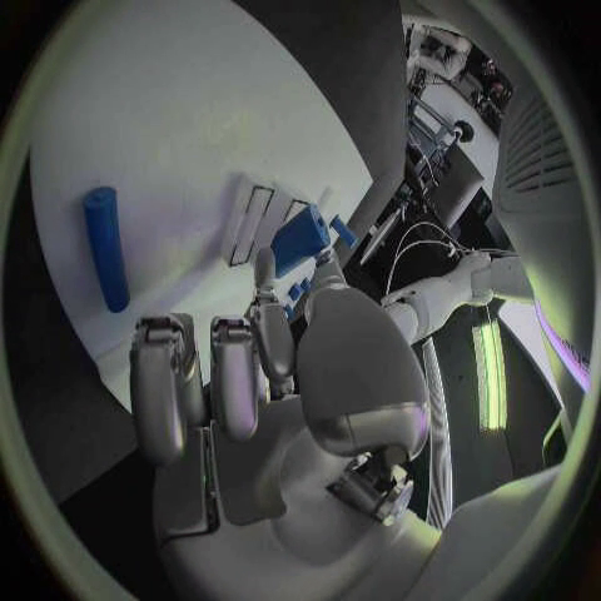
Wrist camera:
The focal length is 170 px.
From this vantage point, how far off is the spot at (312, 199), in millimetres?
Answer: roughly 170 mm
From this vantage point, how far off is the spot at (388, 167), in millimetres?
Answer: roughly 296 mm
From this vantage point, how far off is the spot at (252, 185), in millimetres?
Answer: roughly 92 mm
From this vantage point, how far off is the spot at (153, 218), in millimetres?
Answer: roughly 64 mm
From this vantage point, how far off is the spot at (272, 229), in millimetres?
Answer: roughly 130 mm
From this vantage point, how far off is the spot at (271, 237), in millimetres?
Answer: roughly 135 mm
